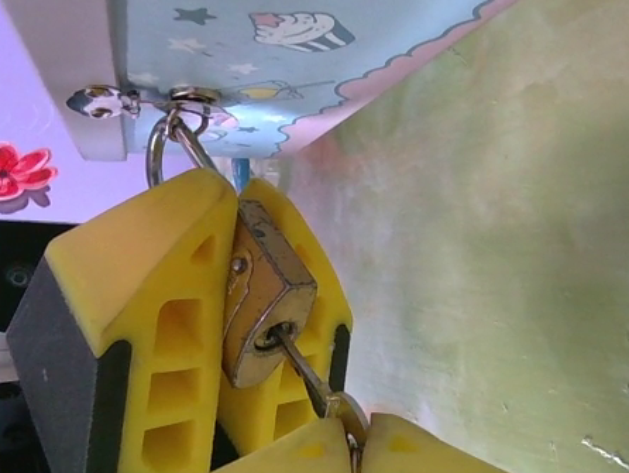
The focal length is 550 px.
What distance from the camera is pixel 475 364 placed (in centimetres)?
12.9

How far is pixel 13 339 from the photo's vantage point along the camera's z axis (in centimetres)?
12.7

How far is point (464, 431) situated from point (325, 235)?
0.107 metres

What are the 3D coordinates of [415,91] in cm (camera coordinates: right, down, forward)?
(2.6, -3.8, 14.2)

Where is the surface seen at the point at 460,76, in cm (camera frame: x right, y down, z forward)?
(3.3, -3.6, 12.2)

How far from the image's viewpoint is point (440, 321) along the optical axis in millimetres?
143

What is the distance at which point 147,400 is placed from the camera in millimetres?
100

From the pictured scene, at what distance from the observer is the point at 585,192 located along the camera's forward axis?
91 mm

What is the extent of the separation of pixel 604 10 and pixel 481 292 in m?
0.064

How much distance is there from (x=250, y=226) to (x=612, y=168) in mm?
65

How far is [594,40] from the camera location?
85mm

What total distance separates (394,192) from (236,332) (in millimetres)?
74

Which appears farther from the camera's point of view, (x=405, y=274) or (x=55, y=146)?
(x=55, y=146)

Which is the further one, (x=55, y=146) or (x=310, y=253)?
(x=55, y=146)

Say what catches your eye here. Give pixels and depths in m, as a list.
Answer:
- thin dark grey metal key [310, 379]: 0.109 m

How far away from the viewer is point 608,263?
0.088 m

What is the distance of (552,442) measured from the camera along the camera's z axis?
106 millimetres

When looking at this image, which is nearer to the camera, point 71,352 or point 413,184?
point 71,352
